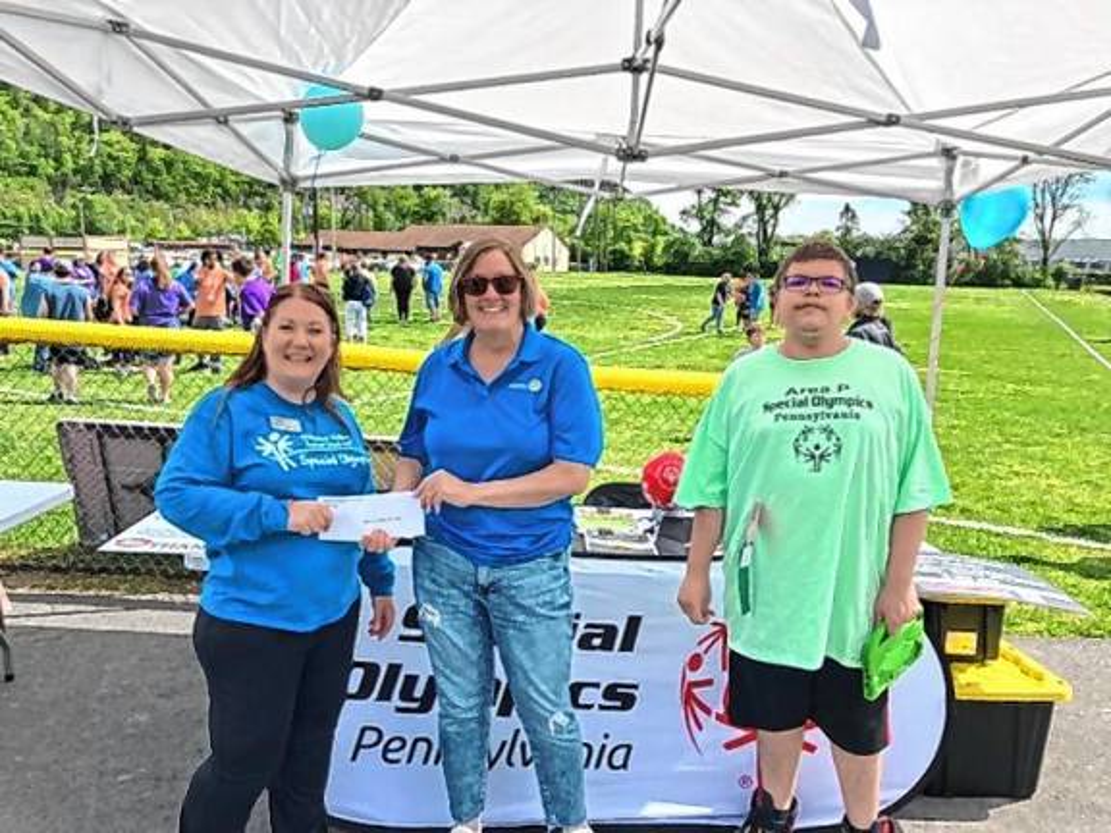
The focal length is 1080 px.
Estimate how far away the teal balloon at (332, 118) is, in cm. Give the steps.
Edge pixels: (328, 85), (328, 152)
Actual size ≈ 31.7 cm
Size in the image = 152 - 85 = 67 px
Depth = focal length * actual size / size in the image = 1080 * 31.7 / 67 = 511.0 cm
